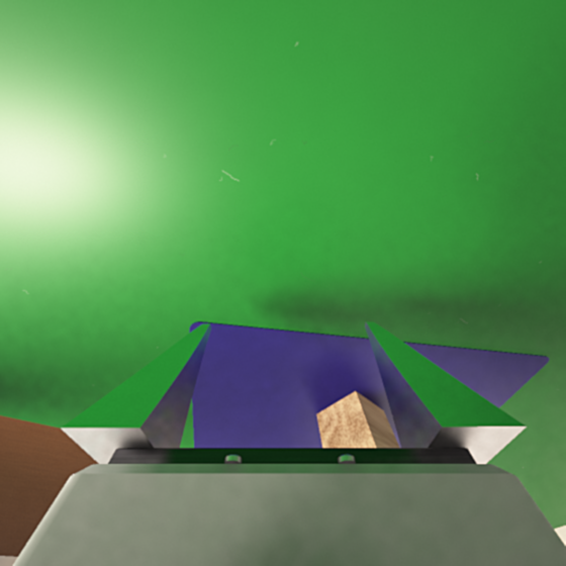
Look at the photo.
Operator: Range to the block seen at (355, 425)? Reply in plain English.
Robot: Relative to the camera, the block seen at (355, 425) sits at a depth of 19.7 cm.
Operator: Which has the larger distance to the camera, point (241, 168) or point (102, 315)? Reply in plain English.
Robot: From the camera's viewpoint, the farther of point (241, 168) and point (102, 315) is point (102, 315).
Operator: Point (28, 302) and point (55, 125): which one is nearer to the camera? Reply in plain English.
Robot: Of point (28, 302) and point (55, 125), the camera is closer to point (55, 125).
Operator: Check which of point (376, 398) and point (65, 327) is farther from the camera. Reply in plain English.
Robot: In this photo, of point (376, 398) and point (65, 327), the more distant one is point (376, 398).
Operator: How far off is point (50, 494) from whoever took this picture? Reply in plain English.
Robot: Relative to the camera, point (50, 494) sits at a depth of 170.4 cm.
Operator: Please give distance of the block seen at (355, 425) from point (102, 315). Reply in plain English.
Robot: As the crow flies, the block seen at (355, 425) to point (102, 315) is 22.2 cm.
